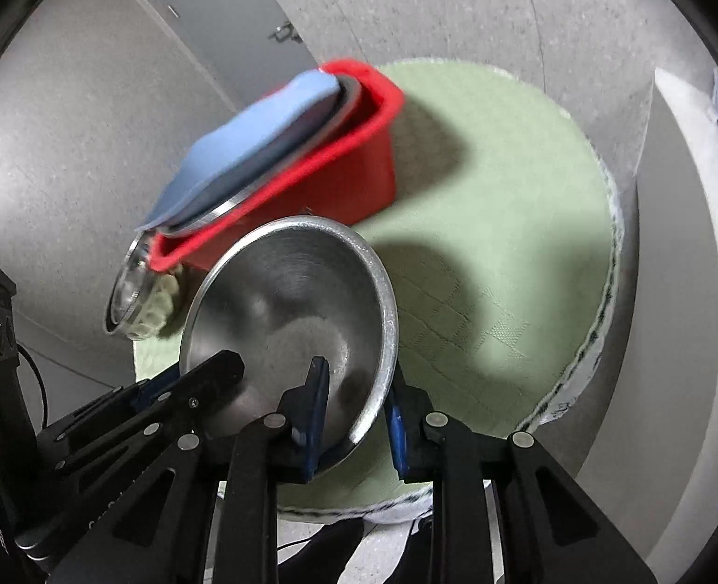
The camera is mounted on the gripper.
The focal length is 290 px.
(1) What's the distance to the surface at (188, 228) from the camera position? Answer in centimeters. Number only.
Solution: 15.4
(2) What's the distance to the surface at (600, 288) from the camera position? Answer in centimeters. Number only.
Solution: 11.9
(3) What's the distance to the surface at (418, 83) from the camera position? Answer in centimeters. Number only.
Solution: 28.7
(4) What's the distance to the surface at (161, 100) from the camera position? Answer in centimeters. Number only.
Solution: 103.3
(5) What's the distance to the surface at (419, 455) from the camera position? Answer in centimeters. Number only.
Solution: 6.6
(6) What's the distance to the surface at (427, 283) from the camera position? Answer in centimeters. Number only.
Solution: 16.7
